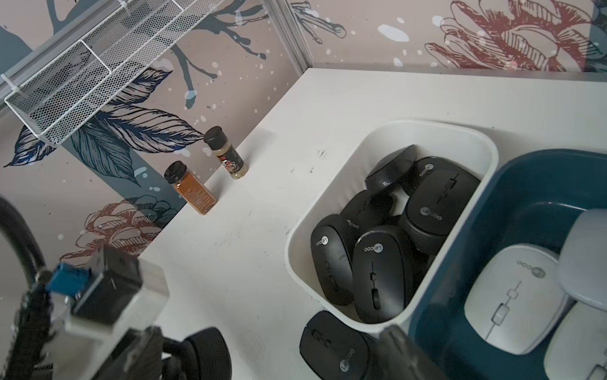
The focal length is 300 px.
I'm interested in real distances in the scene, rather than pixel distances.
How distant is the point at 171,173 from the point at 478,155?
18.71 inches

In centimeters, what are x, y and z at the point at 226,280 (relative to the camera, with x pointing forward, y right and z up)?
(47.5, -12.4, -13.1)

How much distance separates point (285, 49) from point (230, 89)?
0.612 ft

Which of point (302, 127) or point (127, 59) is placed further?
point (302, 127)

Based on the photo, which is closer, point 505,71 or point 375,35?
point 505,71

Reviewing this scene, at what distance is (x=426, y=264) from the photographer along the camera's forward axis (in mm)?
339

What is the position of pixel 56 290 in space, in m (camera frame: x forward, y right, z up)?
(0.153, -0.134, -0.050)

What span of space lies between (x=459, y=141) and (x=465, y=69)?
0.781ft

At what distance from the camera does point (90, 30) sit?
45.0 centimetres

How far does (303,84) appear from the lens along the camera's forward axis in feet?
2.386

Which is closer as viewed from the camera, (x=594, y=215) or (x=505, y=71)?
(x=594, y=215)

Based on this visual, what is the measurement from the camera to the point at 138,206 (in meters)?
0.649

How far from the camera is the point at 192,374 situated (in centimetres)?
23.4

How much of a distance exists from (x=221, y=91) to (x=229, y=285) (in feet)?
1.424

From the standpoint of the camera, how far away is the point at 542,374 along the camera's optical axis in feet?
0.900

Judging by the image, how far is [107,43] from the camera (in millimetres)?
479

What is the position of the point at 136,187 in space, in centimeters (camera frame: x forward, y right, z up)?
(63.3, -37.2, 0.7)

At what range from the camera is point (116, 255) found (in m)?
0.174

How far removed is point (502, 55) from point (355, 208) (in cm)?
34.2

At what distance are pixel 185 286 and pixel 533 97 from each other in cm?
57.8

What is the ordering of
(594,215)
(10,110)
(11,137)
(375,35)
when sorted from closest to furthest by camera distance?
(594,215) < (10,110) < (11,137) < (375,35)

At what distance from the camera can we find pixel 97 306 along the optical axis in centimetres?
16.2

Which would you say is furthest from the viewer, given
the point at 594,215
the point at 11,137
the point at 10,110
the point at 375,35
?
the point at 375,35
